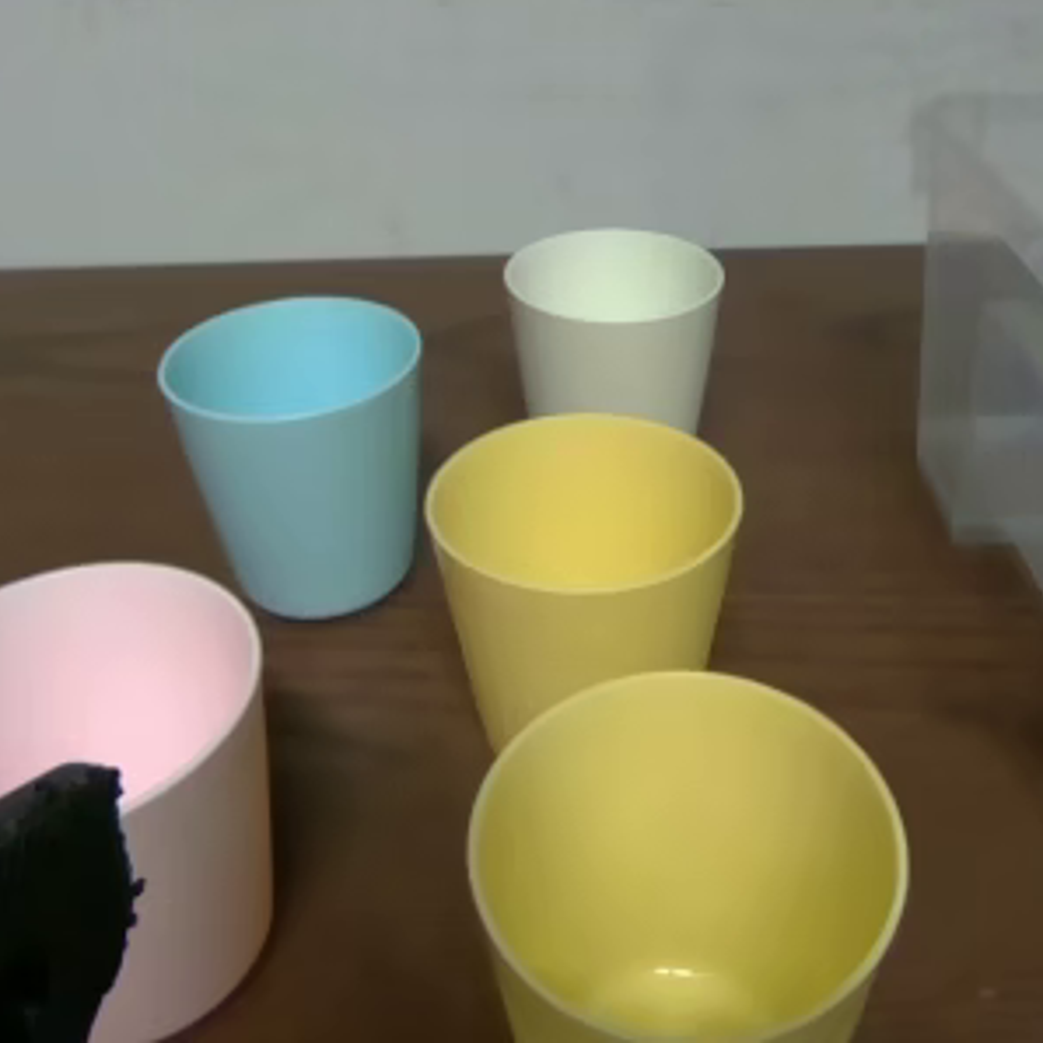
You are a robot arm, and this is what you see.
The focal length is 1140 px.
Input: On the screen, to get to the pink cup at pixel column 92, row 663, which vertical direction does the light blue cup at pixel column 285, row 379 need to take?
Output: down
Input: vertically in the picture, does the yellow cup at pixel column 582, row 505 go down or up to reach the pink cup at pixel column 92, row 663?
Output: down
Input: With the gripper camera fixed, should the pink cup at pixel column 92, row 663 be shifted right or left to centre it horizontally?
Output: right
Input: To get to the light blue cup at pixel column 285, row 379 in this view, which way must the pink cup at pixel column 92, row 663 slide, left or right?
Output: right
